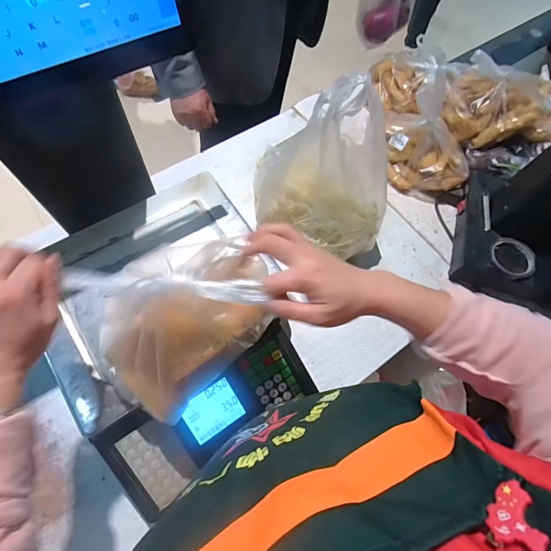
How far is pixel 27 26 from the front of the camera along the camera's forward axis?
32.9cm

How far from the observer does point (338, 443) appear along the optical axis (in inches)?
11.49

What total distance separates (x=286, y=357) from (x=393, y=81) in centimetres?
71.6

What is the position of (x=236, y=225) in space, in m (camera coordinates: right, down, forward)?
(-0.064, -0.083, 0.598)

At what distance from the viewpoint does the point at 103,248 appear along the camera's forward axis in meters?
0.557

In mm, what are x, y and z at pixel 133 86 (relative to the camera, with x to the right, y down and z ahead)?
(-702, -932, 1776)

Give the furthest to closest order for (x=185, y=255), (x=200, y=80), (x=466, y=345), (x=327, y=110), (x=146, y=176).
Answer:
(x=200, y=80) > (x=146, y=176) > (x=327, y=110) > (x=185, y=255) > (x=466, y=345)

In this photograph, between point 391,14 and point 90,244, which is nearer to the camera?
point 90,244

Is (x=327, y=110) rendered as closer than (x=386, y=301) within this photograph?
No

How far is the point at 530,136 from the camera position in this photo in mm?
795

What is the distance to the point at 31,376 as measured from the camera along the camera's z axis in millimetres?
612

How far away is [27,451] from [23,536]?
6.7 centimetres

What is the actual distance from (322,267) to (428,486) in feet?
0.623

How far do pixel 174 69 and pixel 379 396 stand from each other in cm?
78.9

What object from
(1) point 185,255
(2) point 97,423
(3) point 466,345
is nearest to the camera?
(3) point 466,345

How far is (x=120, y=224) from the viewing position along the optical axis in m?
0.584

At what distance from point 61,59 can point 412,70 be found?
818mm

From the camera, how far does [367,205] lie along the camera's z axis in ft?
2.209

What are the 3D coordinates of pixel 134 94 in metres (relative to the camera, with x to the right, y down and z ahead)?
(-0.710, -0.909, 1.810)

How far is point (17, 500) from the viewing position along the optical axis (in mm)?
300

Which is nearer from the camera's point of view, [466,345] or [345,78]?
[466,345]

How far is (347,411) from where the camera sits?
0.327 metres

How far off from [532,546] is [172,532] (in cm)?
23.9
